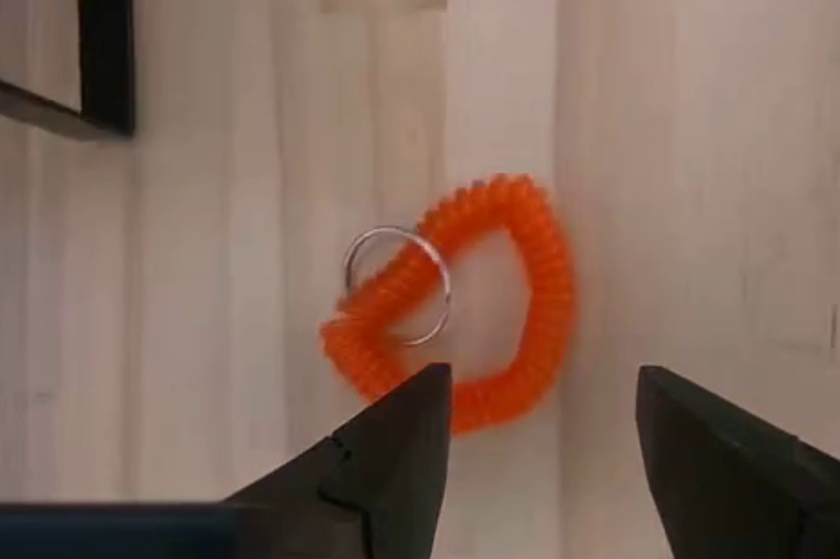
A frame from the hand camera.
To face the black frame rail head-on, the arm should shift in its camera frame up.
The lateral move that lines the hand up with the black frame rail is 9.5 centimeters to the left.
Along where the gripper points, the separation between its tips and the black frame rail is 3.3 centimeters.
